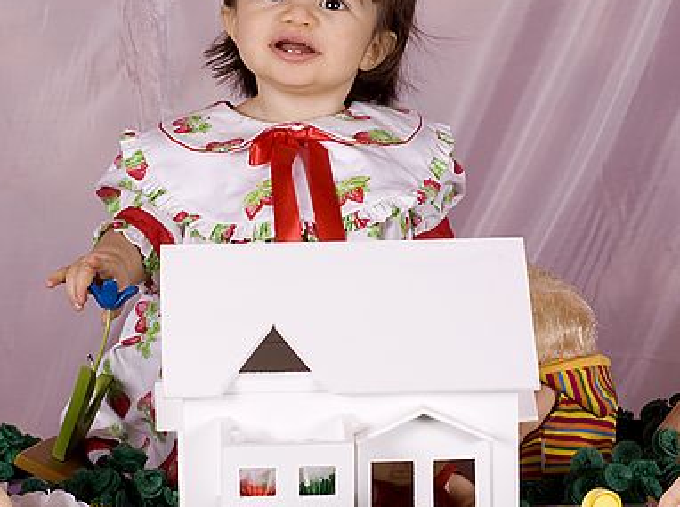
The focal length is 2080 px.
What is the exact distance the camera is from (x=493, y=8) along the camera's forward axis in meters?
3.53

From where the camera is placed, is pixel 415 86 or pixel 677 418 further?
pixel 415 86

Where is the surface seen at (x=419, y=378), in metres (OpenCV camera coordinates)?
(0.08, 0.12, 2.06)

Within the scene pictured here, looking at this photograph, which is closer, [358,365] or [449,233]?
[358,365]

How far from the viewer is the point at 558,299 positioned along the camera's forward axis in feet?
8.99

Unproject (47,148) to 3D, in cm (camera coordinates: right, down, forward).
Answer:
(-50, -18, 358)

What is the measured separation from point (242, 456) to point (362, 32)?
2.74 ft

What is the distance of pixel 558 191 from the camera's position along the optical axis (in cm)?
358

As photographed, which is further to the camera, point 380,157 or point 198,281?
point 380,157

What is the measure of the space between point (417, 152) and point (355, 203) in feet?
0.46

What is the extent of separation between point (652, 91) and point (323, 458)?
1701 millimetres

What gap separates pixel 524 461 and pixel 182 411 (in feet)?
2.36

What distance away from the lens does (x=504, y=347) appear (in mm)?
2085

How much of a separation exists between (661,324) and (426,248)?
1543mm

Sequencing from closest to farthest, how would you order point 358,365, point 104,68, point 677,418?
1. point 358,365
2. point 677,418
3. point 104,68

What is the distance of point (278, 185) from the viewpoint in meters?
2.64

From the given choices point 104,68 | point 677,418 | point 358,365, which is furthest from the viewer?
point 104,68

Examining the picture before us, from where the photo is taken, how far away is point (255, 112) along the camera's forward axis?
2.76 metres

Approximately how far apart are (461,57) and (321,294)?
1.51m

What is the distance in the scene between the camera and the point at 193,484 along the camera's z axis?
2081 mm

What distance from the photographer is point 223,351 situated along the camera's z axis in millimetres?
2062

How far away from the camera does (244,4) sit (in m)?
2.70

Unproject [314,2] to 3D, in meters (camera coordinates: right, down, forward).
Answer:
(-0.03, -0.32, 2.68)
